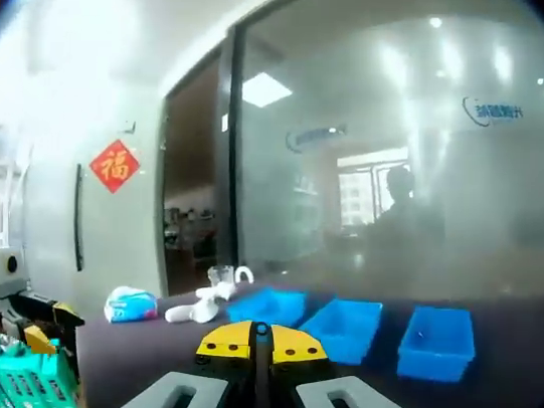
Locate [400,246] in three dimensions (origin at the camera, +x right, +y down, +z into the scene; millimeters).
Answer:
(364, 112, 514)

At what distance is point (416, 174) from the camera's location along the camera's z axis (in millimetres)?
486

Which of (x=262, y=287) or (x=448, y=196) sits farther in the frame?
(x=262, y=287)

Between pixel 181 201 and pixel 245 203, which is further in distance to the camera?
pixel 181 201

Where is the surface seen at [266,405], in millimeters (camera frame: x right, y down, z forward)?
(-5, 251, 178)

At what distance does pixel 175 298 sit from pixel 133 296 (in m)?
0.188

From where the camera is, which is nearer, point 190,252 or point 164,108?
point 190,252

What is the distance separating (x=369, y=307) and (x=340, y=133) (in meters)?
0.516

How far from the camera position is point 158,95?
1609 mm

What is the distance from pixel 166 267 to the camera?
154.5cm

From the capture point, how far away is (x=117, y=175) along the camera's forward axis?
1348 millimetres

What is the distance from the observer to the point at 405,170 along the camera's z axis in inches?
19.97

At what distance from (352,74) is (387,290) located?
704mm

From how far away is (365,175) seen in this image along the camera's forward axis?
0.589 metres

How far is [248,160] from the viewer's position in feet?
3.013

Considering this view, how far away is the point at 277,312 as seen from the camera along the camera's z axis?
19.78 inches

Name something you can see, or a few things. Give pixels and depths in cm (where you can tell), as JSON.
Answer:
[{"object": "bins", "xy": [348, 329], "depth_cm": 37.9}, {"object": "green crate", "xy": [25, 383]}]

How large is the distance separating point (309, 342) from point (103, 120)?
198.3 centimetres
